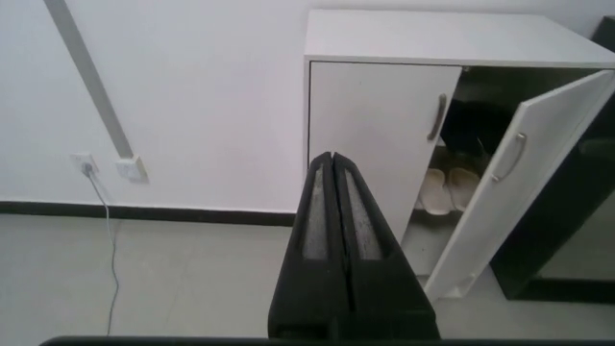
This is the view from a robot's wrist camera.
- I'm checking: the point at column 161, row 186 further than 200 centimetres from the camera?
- no
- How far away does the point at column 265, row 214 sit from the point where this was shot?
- I'd say 134.0 centimetres.
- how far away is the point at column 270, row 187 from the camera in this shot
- 124.9 centimetres, roughly.
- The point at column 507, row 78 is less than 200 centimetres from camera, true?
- yes
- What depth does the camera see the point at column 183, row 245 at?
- 129.9 centimetres from the camera.
